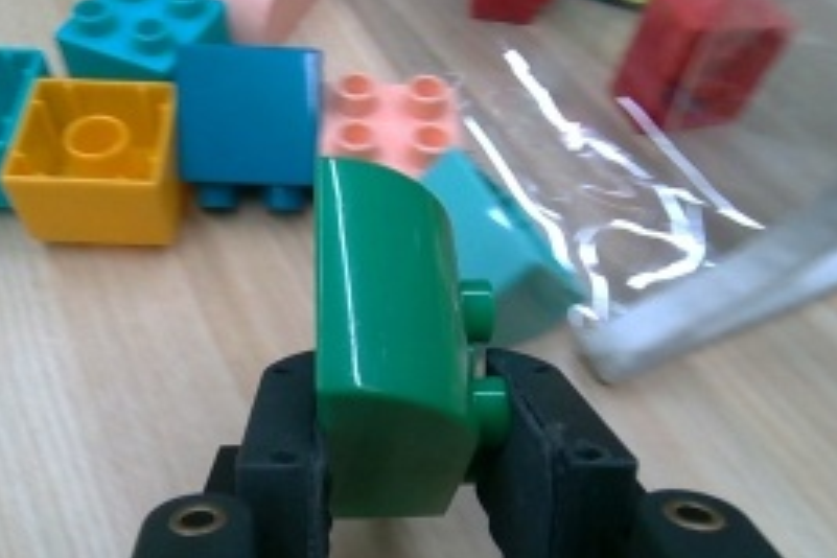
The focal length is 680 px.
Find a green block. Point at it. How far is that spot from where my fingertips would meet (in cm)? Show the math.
Where the fingertips would meet: at (404, 397), depth ≈ 11.2 cm
Green block: at (396, 343), depth ≈ 7.3 cm
Forward = object depth - fingertip depth = 7.3 - 11.2 = -3.9 cm
Right of the fingertips ≈ -0.4 cm
Down from the fingertips ≈ -0.8 cm
Distance = sqrt(forward^2 + right^2 + down^2) = sqrt((-3.9)^2 + (-0.4)^2 + (-0.8)^2) = 4.0 cm
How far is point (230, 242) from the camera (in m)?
0.159
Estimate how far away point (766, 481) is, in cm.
13.5
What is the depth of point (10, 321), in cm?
14.6
